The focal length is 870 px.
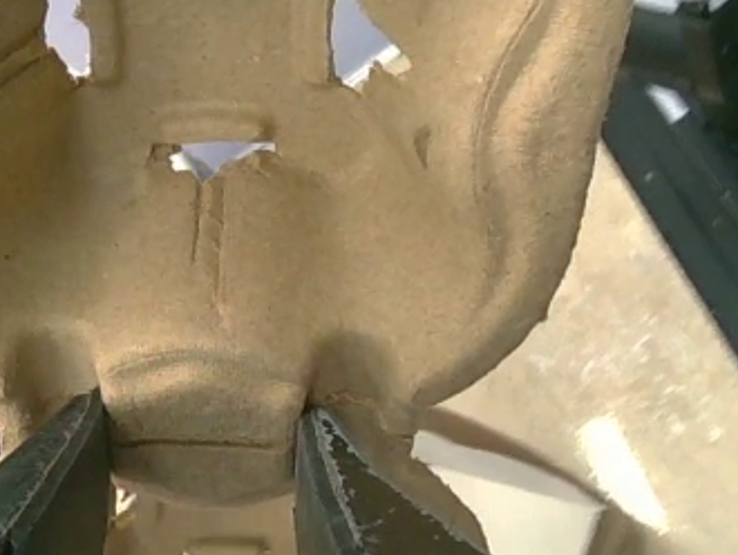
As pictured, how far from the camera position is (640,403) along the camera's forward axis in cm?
49.5

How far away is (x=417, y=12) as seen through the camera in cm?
12.5

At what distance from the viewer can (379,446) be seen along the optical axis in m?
0.14

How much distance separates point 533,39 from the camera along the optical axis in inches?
4.21

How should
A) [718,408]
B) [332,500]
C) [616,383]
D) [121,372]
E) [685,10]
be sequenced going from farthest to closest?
[616,383], [718,408], [685,10], [121,372], [332,500]

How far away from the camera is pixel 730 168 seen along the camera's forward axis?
523 millimetres

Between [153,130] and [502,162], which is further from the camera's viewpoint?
[153,130]

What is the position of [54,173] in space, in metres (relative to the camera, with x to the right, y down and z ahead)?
(-0.054, -0.018, 0.144)

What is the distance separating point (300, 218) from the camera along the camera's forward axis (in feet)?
0.49

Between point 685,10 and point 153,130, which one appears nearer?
point 153,130

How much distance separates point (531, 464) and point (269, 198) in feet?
1.30

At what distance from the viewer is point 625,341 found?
1.688 ft

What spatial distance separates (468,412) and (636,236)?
14.4cm

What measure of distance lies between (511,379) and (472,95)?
44.3 centimetres

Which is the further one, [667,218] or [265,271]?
[667,218]

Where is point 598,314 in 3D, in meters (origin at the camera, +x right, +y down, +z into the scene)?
(0.132, 0.022, 0.530)

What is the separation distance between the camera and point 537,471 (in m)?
0.51

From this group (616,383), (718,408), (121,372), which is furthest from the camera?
(616,383)

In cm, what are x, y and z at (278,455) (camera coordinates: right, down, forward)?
(-1.5, 2.9, 14.1)

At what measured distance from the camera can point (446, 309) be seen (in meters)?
0.13

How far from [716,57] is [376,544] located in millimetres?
370

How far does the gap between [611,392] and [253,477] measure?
39.4 cm
